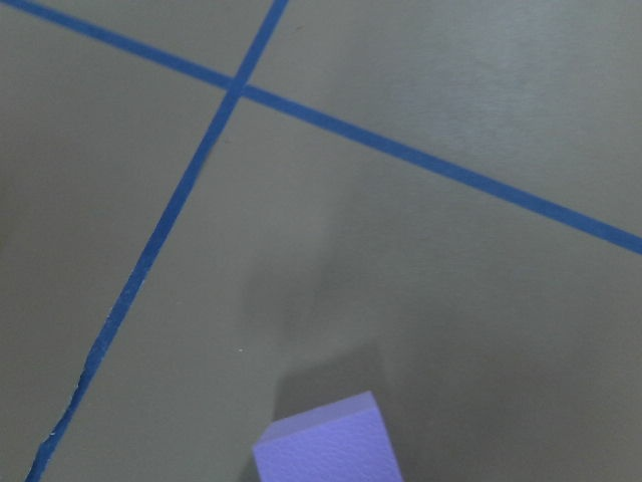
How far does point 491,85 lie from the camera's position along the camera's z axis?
297 millimetres

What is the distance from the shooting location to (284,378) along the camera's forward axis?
0.883 ft

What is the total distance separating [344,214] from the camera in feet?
0.94

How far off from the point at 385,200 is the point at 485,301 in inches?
3.31

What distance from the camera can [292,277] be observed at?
0.919ft

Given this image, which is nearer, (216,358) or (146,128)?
(216,358)

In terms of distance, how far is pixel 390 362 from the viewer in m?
0.27

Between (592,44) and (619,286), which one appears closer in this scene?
(619,286)

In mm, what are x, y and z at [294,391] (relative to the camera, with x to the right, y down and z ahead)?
(-16, 88, 267)

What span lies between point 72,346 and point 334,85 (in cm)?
23.0

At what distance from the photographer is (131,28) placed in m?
0.32

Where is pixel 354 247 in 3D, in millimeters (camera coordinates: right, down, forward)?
(20, 5, 282)

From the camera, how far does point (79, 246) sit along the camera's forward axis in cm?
29.0

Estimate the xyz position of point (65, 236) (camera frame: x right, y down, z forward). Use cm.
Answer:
(-16.1, -0.2, 29.2)

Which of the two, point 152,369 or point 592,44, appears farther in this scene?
point 592,44

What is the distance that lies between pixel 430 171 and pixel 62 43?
0.27 metres

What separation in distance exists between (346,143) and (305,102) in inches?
1.52

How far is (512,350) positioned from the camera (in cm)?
26.6

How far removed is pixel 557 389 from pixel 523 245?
0.08 m

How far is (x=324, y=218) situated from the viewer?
0.29 m
